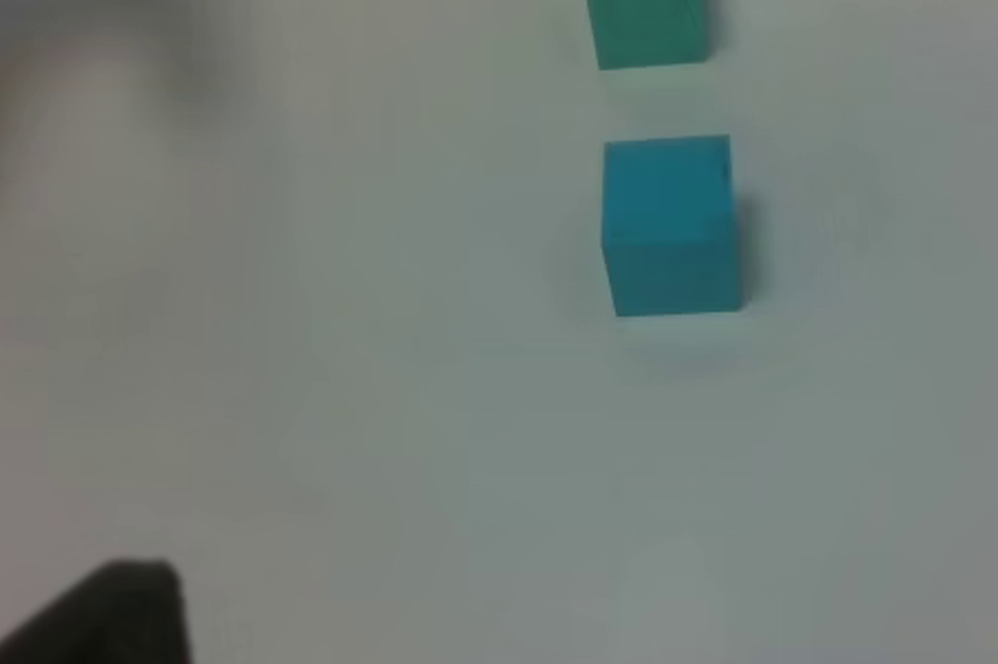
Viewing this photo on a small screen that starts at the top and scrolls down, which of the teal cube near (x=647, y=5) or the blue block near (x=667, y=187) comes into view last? The blue block
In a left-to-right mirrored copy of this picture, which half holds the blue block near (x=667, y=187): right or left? Left
